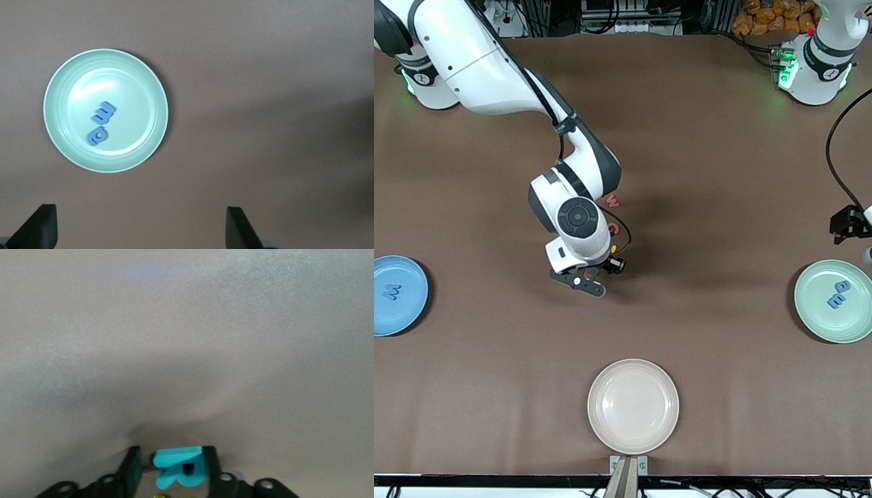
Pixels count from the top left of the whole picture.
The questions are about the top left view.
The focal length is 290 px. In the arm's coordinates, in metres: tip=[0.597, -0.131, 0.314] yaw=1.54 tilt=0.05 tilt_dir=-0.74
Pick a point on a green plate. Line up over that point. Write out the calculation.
Green plate: at (70, 79)
Going straight down, the gripper lands at: (160, 127)
Offset right in the image ~ -0.145 m
Offset up in the image ~ 0.080 m
Image right, in the arm's axes = (cos(yaw), sin(yaw)) = (cos(1.54), sin(1.54)) = (0.031, 1.000)
Image up, in the arm's axes = (-sin(yaw), cos(yaw)) = (-1.000, 0.031)
Move = offset right * image right + offset up * image up = -0.145 * (0.031, 1.000) + 0.080 * (-1.000, 0.031) = (-0.084, -0.143) m
New position = tip + move = (0.597, -0.131) + (-0.084, -0.143) = (0.513, -0.274) m
Distance to move = sqrt((-0.084)**2 + (-0.143)**2) = 0.166 m
Lined up already (within 0.02 m)? 0.166 >= 0.02, so no
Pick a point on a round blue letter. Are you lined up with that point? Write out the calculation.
Round blue letter: at (97, 135)
Going straight down, the gripper lands at: (160, 127)
Offset right in the image ~ -0.106 m
Offset up in the image ~ -0.014 m
Image right, in the arm's axes = (cos(yaw), sin(yaw)) = (cos(1.54), sin(1.54)) = (0.031, 1.000)
Image up, in the arm's axes = (-sin(yaw), cos(yaw)) = (-1.000, 0.031)
Move = offset right * image right + offset up * image up = -0.106 * (0.031, 1.000) + (-0.014) * (-1.000, 0.031) = (0.011, -0.106) m
New position = tip + move = (0.597, -0.131) + (0.011, -0.106) = (0.608, -0.237) m
Distance to move = sqrt(0.011**2 + (-0.106)**2) = 0.107 m
Lined up (within 0.02 m)? 0.107 >= 0.02, so no
